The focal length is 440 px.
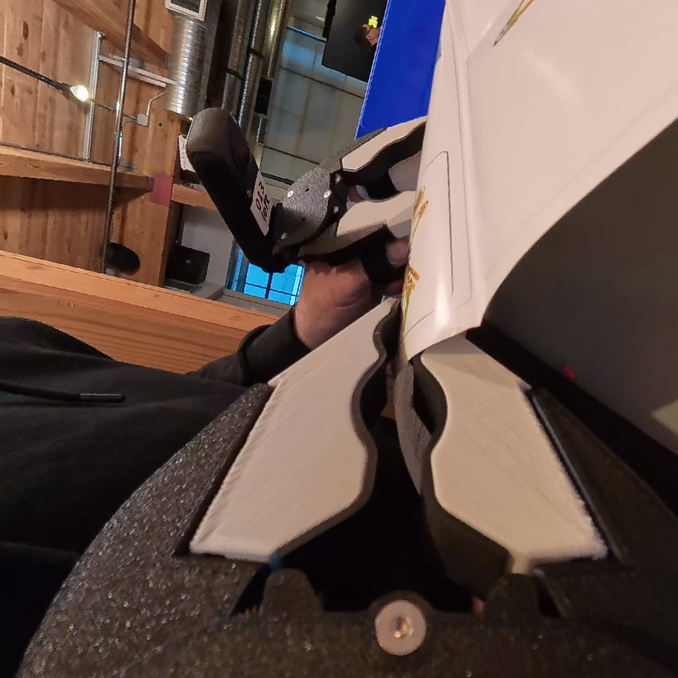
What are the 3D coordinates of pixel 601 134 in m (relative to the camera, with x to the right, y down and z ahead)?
(0.049, -0.038, 0.075)

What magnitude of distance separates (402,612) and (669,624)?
0.112 ft

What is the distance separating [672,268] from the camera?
12.6 cm

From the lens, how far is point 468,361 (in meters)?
0.100

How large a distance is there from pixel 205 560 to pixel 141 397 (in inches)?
11.37

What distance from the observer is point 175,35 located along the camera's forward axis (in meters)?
4.473

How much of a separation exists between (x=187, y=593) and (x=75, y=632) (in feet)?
0.042

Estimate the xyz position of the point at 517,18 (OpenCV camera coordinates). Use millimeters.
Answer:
(59, -105, 137)

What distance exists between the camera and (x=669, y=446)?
0.112 metres

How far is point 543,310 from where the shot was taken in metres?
0.198

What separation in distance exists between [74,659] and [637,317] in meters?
0.163

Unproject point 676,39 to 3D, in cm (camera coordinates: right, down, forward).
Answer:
(5.8, -5.1, 6.7)

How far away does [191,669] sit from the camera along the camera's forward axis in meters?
0.050

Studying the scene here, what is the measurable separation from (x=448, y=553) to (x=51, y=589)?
0.199 m

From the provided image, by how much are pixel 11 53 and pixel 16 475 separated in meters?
4.361

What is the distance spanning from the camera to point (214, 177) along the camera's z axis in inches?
11.37

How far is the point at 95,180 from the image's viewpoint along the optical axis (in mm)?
4134

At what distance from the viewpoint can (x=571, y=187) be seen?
0.078 meters
